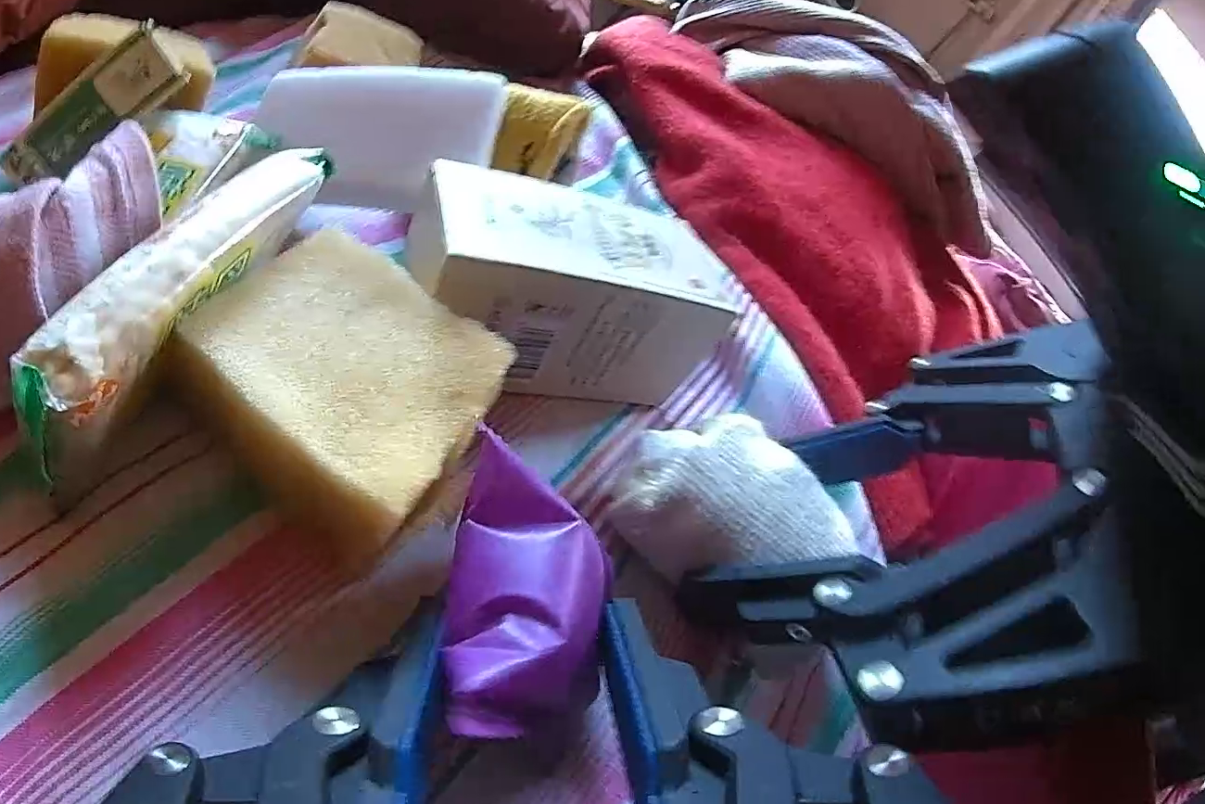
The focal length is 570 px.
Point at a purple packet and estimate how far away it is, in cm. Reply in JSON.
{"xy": [530, 573], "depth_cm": 10.3}
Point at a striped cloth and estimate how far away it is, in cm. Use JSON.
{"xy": [159, 606], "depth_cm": 10.6}
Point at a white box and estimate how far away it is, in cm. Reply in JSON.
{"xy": [608, 297], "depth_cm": 15.3}
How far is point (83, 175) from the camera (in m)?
0.093
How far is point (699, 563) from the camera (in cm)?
14.2
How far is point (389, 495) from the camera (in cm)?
9.9
